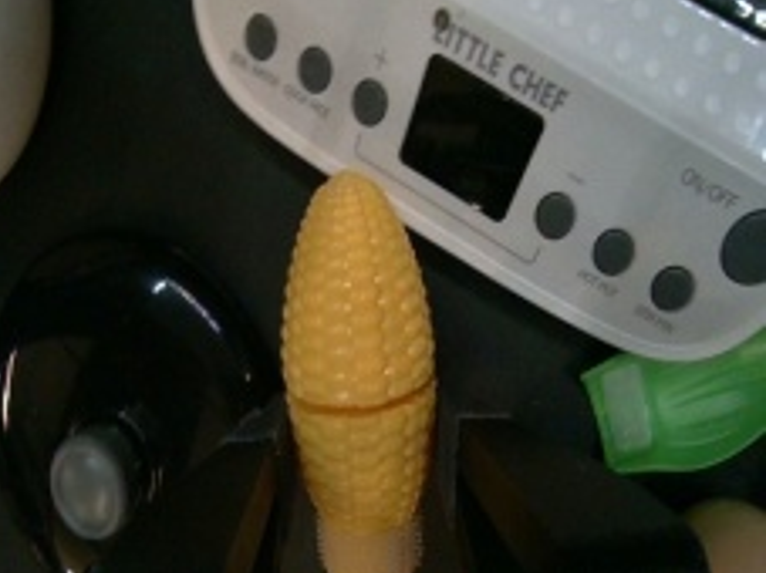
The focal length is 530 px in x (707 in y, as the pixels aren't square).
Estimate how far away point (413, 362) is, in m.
0.12
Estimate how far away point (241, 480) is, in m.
0.10
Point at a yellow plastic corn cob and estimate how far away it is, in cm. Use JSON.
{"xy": [359, 375], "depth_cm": 11.2}
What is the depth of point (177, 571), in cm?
7.4
